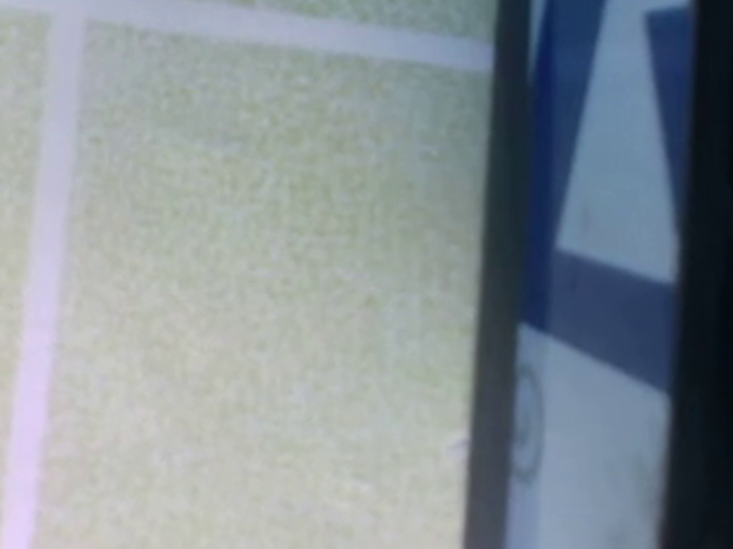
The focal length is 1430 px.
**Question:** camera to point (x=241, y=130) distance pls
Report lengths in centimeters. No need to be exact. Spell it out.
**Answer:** thirteen centimetres

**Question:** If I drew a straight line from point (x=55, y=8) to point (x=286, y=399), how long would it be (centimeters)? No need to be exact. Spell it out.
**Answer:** four centimetres

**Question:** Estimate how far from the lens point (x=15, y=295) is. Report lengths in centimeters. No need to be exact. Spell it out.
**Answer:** thirteen centimetres

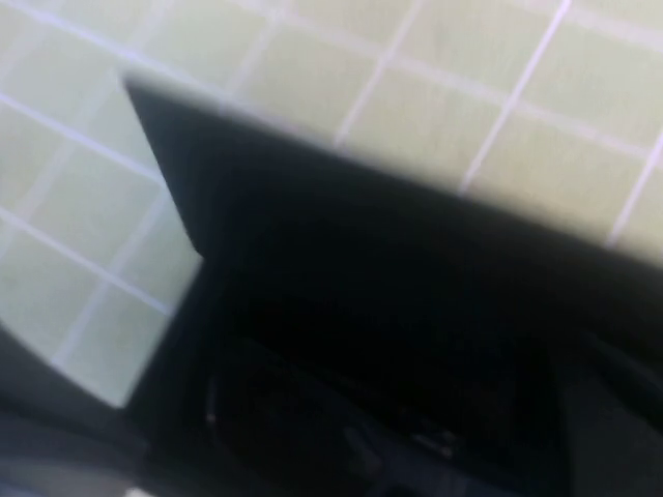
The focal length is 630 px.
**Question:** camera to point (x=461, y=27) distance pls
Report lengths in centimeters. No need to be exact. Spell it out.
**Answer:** twenty-three centimetres

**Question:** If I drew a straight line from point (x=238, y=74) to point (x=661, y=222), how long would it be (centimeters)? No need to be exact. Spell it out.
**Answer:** sixteen centimetres

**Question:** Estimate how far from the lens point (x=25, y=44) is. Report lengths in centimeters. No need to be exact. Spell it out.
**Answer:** thirty centimetres

